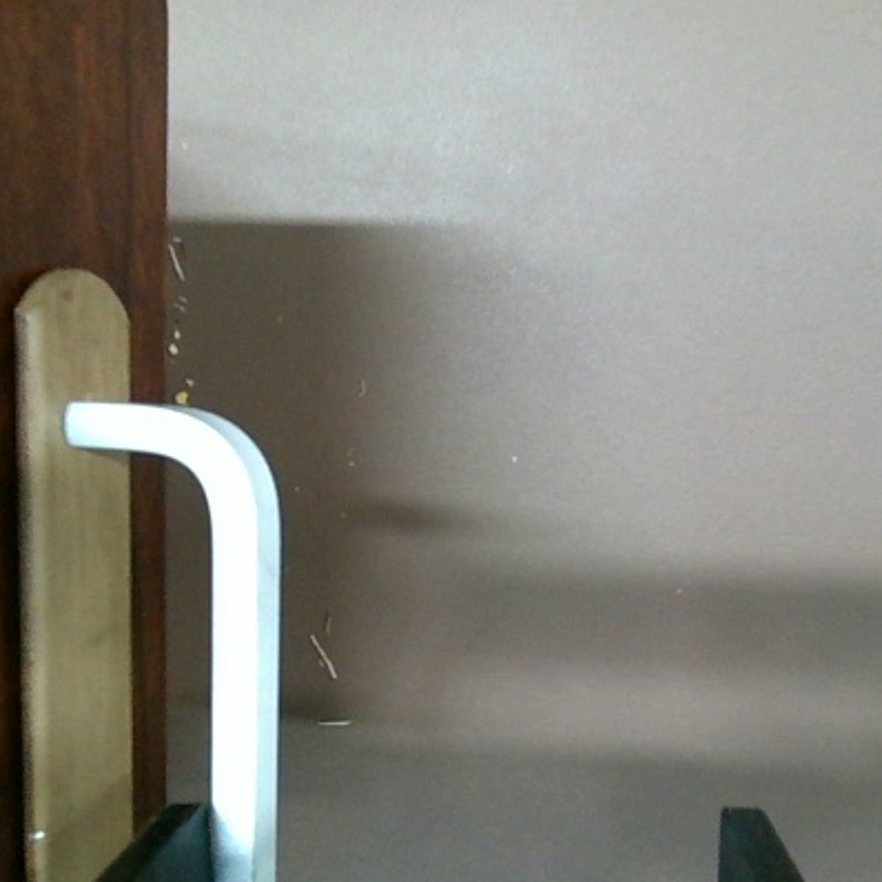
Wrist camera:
The white handle @ column 202, row 442 sits 87 millimeters from the gripper's fingertips.
